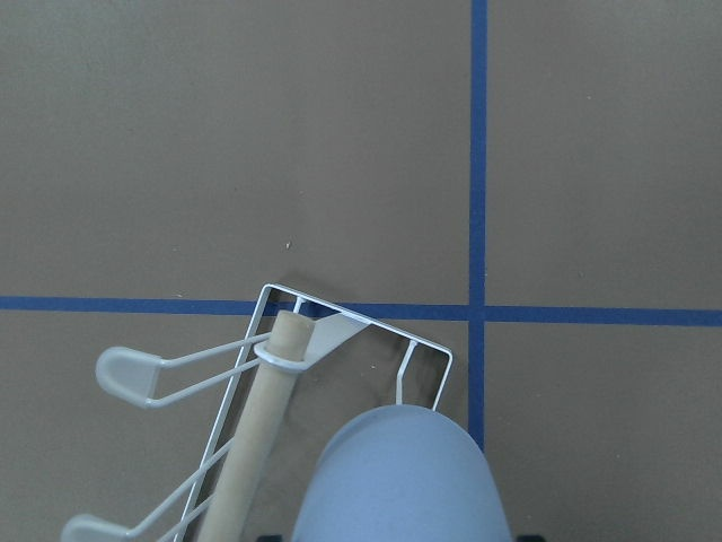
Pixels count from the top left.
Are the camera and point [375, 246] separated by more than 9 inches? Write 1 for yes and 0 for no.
1
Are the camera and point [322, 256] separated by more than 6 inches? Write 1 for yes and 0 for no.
1
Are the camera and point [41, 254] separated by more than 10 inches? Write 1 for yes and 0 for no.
1
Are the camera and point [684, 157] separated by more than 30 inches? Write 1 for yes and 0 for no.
0
